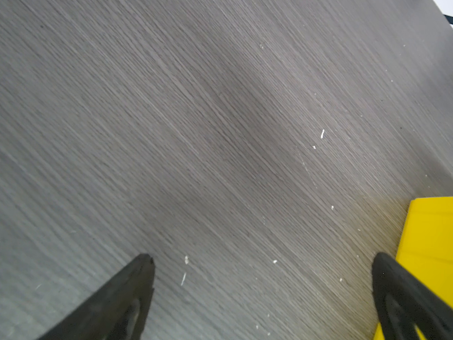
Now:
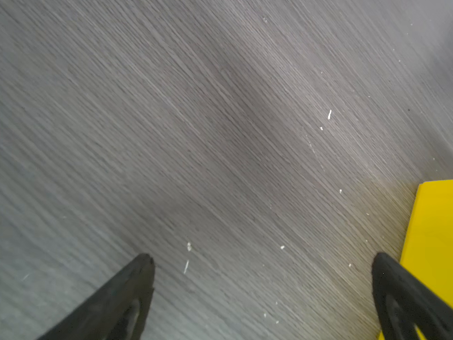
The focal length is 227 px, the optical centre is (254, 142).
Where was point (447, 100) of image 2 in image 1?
[440, 118]
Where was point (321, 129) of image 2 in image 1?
[314, 147]
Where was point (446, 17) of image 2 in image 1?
[439, 37]
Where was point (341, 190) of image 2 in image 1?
[333, 207]
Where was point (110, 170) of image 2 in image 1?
[116, 188]
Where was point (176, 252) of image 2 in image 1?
[174, 265]
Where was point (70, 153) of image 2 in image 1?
[80, 172]
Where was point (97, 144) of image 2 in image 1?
[105, 164]
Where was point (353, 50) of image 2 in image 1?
[346, 72]
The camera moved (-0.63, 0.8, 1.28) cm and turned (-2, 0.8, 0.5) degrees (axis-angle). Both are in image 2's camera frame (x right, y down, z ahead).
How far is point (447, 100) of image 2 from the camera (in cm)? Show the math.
In image 1: (440, 118)
Lens distortion: small
With the camera's turn undone = (440, 118) rotated by (2, -0.8, -0.5) degrees = (435, 109)
Disparity in x = 435 − 447 = -12 px
Pixels from centre = 435 − 254 = 181 px
Depth = (focal length × move right − pixels from centre × move ahead) ÷ disparity = (227 × (-0.63) − 181 × 1.28) ÷ (-12) = (-143.01 − 231.68) ÷ (-12) = -374.69 ÷ (-12) = 31.2 cm
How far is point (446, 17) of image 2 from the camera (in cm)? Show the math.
In image 1: (439, 37)
Lens distortion: small, but non-square pixels can throw off triangulation
Depth ≈ 37.2 cm
